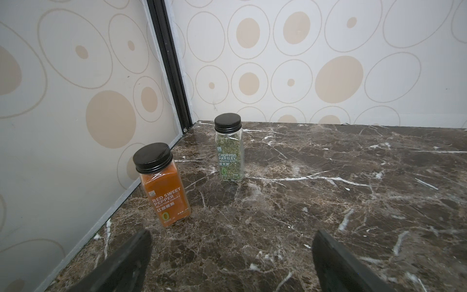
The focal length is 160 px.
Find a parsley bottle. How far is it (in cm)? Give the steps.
Position in the image: (227, 122)
Opposite edges: (227, 113), (231, 180)
Size in the image = √((231 − 227)² + (180 − 113)²) = 67 px
Physical size ≈ 10.9 cm
Depth = focal length × physical size / size in the image = 160 × 10.9 / 67 = 26.0 cm
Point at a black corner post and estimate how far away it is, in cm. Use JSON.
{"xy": [161, 23], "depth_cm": 40.2}
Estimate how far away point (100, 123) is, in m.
0.300
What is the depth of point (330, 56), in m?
0.389
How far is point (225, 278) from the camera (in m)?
0.178
